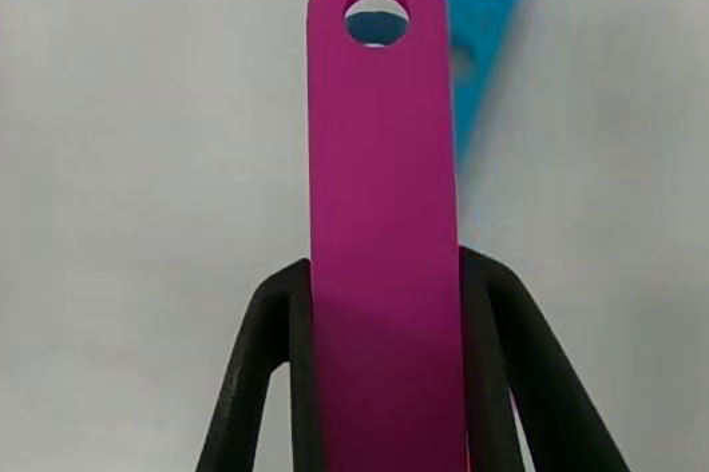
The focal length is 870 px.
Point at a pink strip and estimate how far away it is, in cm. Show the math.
Location: (383, 233)
Opposite edges: (313, 338), (462, 329)
Span in pixels = sqrt((462 - 313)^2 + (338 - 329)^2) = 149 px
Actual span ≈ 2.0 cm
Depth = focal length * actual span / span in pixels = 870 * 2.0 / 149 = 11.7 cm
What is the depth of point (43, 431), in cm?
19.8
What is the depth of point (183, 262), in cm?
19.9
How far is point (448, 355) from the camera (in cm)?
11.8
